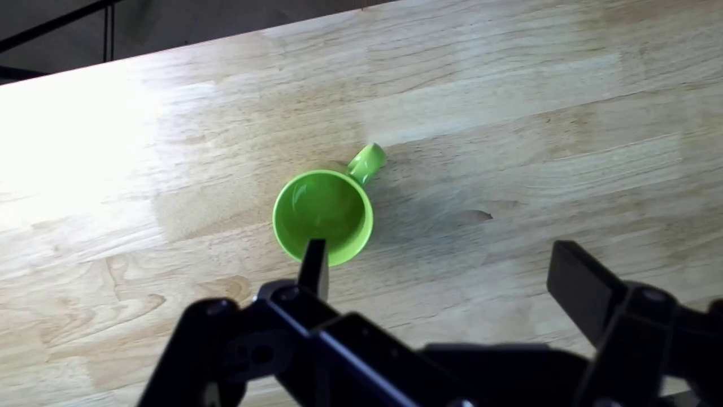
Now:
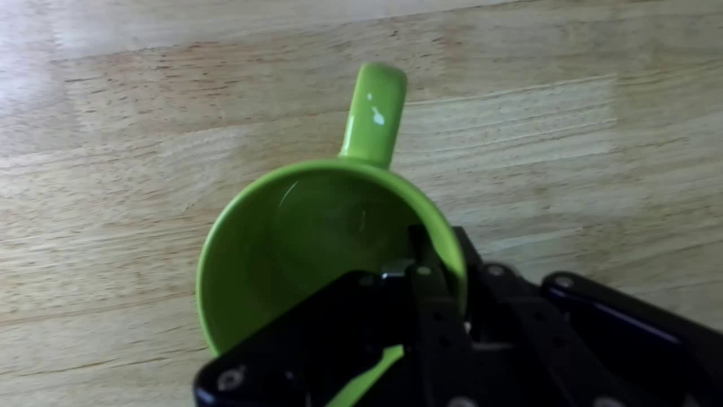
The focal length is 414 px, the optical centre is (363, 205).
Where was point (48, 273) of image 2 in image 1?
[346, 274]
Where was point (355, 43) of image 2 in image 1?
[525, 128]
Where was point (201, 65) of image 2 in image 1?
[439, 148]
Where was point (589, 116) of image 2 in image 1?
[666, 157]
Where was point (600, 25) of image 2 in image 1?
[669, 104]
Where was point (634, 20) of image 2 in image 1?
[690, 100]
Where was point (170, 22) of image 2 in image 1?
[423, 126]
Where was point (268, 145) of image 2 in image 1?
[475, 190]
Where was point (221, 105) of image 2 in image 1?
[449, 169]
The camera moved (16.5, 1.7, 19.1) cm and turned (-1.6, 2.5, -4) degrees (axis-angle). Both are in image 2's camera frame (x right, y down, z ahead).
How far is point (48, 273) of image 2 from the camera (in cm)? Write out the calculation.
Match in image 1: (346, 274)
Lens distortion: small
Corrected for the turn = (346, 274) rotated by (1.6, -2.5, 4) degrees = (324, 260)
Parallax in x = 324 - 48 = 276 px
Pixels from centre = 324 - 363 = -39 px
Depth = (focal length * move right - pixels from centre * move ahead) / parallax = (414 * 16.5 - (-39) * 19.1) / 276 = (6831 - (-744.9)) / 276 = 7575.9 / 276 = 27.4 cm
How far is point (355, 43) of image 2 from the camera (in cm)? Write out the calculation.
Match in image 1: (525, 128)
Lens distortion: small
Corrected for the turn = (525, 128) rotated by (1.6, -2.5, 4) degrees = (511, 128)
Parallax in x = 511 - 355 = 156 px
Pixels from centre = 511 - 363 = 148 px
Depth = (focal length * move right - pixels from centre * move ahead) / parallax = (414 * 16.5 - 148 * 19.1) / 156 = (6831 - 2826.8) / 156 = 4004.2 / 156 = 25.7 cm
